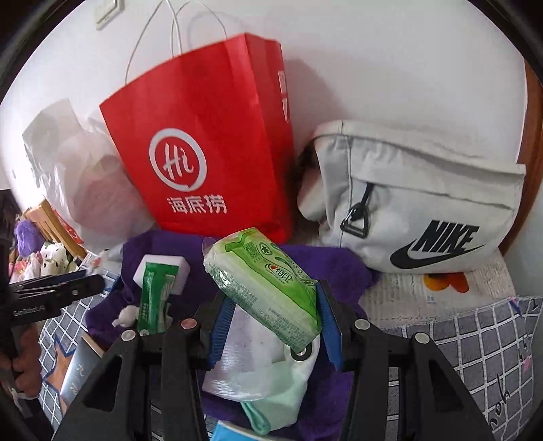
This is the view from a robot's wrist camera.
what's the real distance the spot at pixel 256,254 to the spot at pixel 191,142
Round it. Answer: 0.16 m
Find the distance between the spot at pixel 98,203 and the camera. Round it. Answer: 0.25 m
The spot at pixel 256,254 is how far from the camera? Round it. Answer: 0.11 m
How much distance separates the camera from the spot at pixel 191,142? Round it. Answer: 0.20 m
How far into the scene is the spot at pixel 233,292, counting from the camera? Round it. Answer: 0.09 m
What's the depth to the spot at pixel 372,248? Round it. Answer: 0.23 m
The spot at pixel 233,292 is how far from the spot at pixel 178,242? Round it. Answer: 0.25 m
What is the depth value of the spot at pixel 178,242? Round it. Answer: 0.30 m
